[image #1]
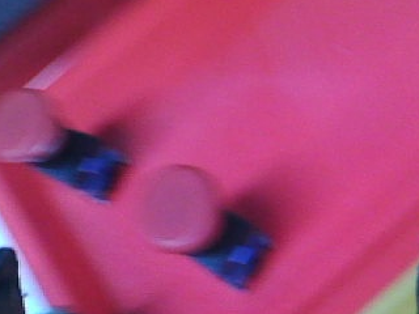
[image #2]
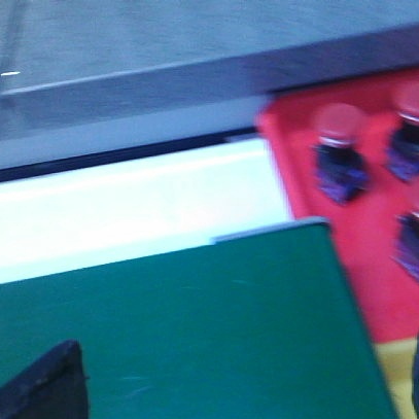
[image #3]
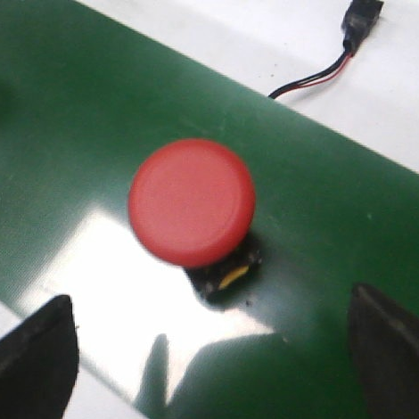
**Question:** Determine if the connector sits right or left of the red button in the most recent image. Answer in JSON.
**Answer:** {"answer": "right"}

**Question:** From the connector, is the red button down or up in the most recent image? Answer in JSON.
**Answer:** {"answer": "down"}

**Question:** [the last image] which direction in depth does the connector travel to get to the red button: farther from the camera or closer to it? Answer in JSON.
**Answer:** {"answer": "closer"}

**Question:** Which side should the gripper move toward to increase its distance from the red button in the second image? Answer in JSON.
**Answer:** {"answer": "left"}

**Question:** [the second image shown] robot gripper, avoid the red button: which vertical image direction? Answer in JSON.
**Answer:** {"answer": "down"}

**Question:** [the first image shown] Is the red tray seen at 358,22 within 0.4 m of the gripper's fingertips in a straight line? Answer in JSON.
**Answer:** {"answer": true}

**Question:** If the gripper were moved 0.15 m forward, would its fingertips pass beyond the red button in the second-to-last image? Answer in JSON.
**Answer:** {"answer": false}

